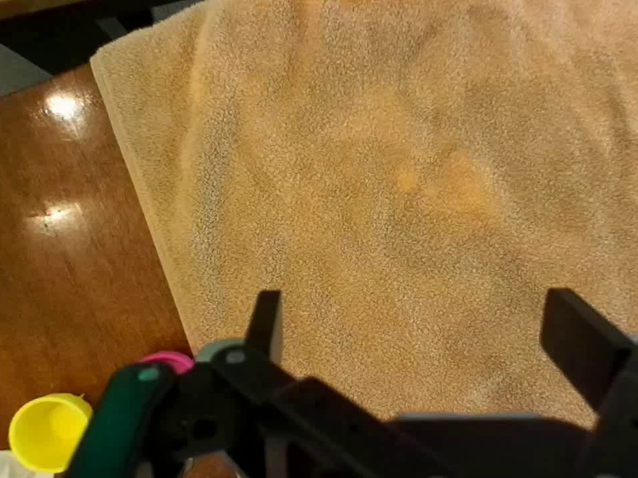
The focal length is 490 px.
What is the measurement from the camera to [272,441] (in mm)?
94

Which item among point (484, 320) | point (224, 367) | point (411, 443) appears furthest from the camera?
point (484, 320)

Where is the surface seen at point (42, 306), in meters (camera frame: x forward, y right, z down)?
(0.397, -0.224, 0.055)

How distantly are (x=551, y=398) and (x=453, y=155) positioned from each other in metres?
0.229

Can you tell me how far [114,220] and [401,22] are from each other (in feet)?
0.935

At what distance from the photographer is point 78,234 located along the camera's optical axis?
396 millimetres

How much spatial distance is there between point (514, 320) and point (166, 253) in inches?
11.82

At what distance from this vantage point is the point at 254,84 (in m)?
0.397

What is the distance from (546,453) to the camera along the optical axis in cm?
8.6

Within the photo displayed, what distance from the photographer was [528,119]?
1.349 ft

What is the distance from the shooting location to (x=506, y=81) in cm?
40.8

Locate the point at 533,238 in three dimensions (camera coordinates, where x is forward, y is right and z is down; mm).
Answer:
(418, 184, -1)

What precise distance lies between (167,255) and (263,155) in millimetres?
113

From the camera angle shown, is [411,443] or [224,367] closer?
[411,443]

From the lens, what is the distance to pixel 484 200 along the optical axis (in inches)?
16.27

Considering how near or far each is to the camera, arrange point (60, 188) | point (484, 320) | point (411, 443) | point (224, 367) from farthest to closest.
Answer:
point (484, 320)
point (60, 188)
point (224, 367)
point (411, 443)

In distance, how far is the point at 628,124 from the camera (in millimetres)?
415

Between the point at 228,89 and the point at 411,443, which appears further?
the point at 228,89

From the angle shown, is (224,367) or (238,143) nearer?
(224,367)

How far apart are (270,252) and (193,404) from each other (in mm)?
296

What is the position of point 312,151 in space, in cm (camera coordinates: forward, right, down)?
(40.3, -0.5, -7.2)

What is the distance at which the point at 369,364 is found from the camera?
0.415 m

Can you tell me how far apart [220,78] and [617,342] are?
349 mm
